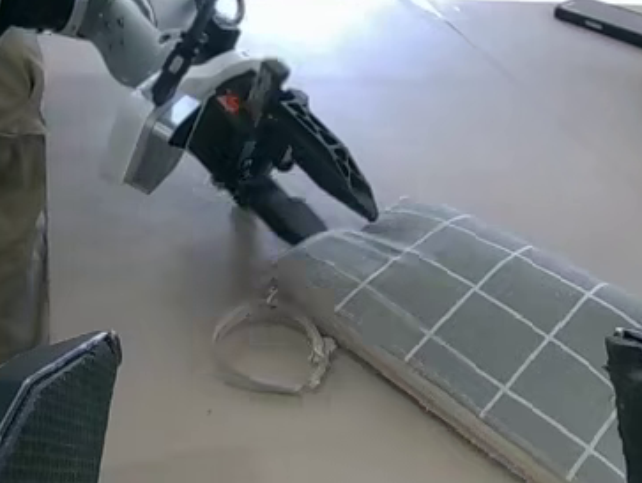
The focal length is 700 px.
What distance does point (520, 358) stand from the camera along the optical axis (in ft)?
1.069

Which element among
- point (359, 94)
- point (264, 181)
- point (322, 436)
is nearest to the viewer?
point (322, 436)

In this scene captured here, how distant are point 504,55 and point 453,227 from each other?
387mm

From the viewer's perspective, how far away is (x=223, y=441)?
0.287 meters

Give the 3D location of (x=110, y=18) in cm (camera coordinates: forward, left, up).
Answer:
(40.4, 12.1, 12.8)

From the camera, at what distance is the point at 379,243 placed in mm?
378

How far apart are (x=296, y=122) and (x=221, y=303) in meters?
0.109

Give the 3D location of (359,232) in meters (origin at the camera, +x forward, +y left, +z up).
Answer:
(0.390, -0.021, 0.004)

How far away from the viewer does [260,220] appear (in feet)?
1.347

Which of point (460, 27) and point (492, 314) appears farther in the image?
point (460, 27)

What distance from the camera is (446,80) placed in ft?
2.095

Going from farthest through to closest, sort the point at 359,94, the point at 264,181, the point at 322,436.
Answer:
the point at 359,94, the point at 264,181, the point at 322,436

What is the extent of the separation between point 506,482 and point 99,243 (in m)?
0.242

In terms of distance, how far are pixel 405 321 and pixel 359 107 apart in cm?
26.7

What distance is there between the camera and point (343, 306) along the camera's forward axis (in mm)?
348

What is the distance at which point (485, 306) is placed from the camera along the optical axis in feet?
1.135

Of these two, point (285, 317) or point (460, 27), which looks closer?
point (285, 317)

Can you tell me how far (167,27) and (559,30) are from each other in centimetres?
54.1

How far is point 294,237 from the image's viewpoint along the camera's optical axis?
15.53 inches

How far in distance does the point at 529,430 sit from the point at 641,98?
1.567 feet

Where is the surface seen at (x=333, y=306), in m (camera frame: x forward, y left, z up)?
(0.350, -0.006, -0.033)

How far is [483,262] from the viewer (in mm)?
366

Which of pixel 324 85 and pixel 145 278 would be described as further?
pixel 324 85
